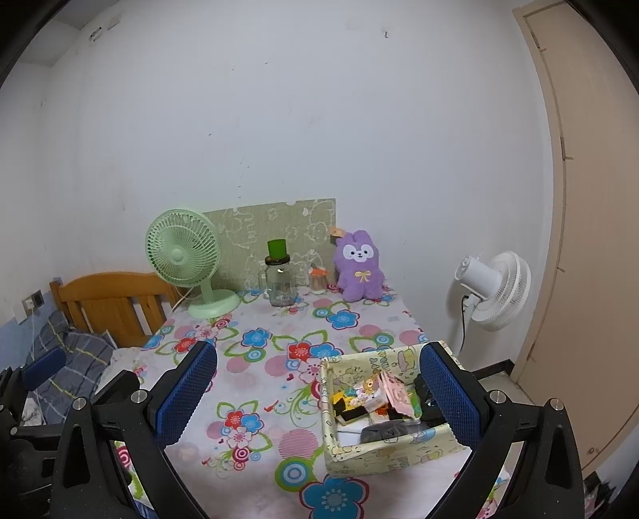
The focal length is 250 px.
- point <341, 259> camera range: 73 cm
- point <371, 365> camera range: 34 cm
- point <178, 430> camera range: 6 cm
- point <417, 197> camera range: 75 cm
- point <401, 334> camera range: 53 cm
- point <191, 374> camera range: 8 cm
